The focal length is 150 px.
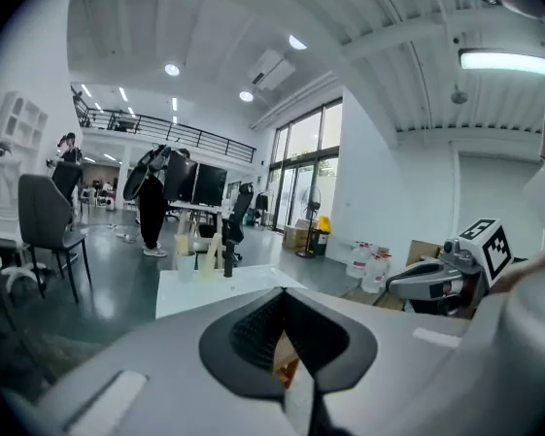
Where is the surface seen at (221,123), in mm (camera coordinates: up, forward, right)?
(3932, 5387, -2152)

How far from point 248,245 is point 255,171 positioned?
409.5 cm

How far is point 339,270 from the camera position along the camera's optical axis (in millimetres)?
2221

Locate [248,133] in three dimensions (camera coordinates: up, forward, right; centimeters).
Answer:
(379.9, 603.8, -112.6)

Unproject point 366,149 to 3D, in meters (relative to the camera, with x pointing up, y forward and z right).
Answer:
(1.401, 2.440, 1.870)

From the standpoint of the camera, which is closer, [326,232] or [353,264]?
[353,264]

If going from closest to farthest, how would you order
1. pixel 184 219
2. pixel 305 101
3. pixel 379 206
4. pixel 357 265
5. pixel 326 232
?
pixel 184 219
pixel 357 265
pixel 379 206
pixel 326 232
pixel 305 101

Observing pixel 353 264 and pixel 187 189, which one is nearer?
pixel 187 189

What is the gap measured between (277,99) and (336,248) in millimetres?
5693

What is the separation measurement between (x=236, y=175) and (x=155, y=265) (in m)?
5.58

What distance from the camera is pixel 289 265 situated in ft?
7.21

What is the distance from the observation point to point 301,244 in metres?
3.22

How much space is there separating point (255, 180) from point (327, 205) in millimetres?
3474

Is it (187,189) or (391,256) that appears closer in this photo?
(187,189)

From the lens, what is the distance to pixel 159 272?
1.25 meters

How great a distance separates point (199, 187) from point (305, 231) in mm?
2385

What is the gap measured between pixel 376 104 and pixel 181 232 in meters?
2.68

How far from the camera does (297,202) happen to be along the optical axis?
4368 millimetres

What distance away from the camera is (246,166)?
6.00m

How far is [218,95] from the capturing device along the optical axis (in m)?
4.73

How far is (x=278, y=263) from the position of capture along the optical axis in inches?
87.49

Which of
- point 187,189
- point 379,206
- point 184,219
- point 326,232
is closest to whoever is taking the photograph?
point 184,219

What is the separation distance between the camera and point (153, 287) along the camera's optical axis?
1.02 meters
